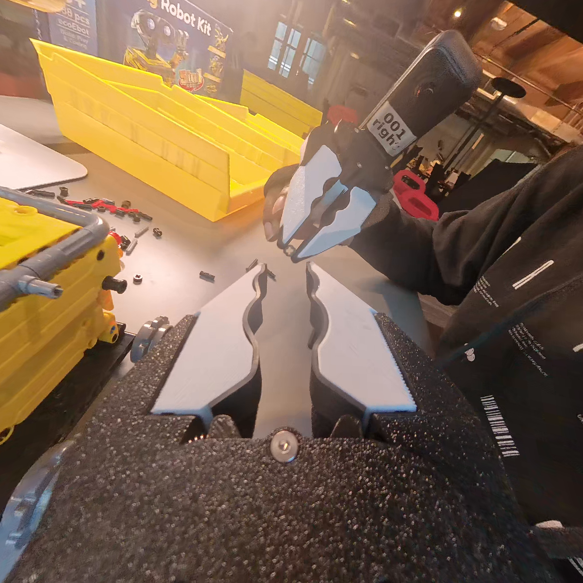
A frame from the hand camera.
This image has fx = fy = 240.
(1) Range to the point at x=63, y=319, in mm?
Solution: It's about 100 mm away.
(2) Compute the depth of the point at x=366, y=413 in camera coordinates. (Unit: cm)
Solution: 6.3 cm from the camera.
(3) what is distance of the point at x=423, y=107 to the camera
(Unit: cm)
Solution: 18.6 cm from the camera.
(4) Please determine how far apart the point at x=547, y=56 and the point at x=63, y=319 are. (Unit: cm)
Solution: Looks like 663.1 cm.
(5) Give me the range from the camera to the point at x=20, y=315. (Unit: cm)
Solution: I'd say 8.1 cm.
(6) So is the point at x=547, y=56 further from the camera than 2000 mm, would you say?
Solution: Yes.
